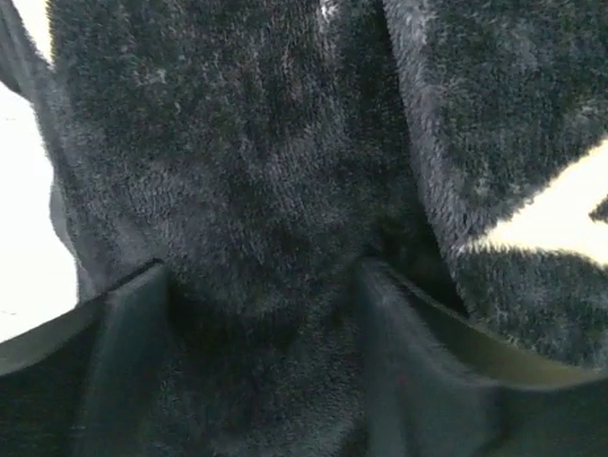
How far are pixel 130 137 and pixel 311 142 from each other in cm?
4.9

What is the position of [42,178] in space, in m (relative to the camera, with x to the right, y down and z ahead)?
(-0.128, -0.024, 0.246)

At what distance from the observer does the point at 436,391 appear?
0.244 feet

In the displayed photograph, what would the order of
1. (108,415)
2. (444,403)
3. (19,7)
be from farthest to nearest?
(19,7)
(108,415)
(444,403)

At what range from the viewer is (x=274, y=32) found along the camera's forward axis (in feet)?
0.43

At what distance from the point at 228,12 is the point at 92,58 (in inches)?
1.52

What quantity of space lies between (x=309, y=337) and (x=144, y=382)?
5.0cm

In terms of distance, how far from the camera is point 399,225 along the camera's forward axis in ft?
0.48

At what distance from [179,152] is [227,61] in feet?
0.09

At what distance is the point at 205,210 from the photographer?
0.462 ft

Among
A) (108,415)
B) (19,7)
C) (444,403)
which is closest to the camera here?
(444,403)

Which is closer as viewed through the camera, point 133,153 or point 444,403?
point 444,403

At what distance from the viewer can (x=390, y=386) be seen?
105 mm

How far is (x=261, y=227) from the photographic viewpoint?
0.470 ft

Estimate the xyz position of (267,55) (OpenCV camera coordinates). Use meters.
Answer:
(-0.009, -0.045, 0.132)

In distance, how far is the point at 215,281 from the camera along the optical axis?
144mm

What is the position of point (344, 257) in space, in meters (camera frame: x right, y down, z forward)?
(0.011, 0.008, 0.148)

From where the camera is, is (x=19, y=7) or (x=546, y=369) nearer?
(x=546, y=369)

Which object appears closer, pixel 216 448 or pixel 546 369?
pixel 546 369

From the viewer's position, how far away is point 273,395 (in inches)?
6.10

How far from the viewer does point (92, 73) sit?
0.13m

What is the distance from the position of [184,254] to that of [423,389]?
83 millimetres
